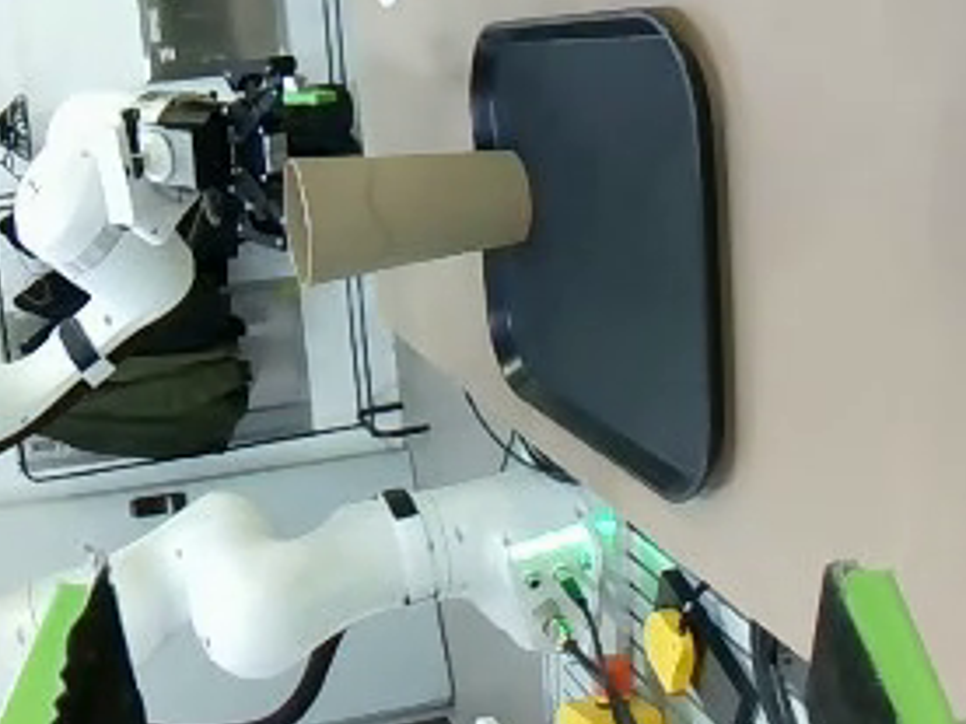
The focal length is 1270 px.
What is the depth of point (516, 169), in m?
0.854
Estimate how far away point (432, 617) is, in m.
4.768
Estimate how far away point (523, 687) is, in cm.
395.4
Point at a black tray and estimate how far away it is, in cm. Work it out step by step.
Pixel: (610, 299)
Edge pixels: (585, 18), (619, 461)
Size in pixels = sqrt((619 - 585)**2 + (461 - 18)**2) = 444 px
Real size ~ 26.2 cm
Distance from the camera = focal length * real size / size in pixels = 1270 * 26.2 / 444 = 74.9 cm
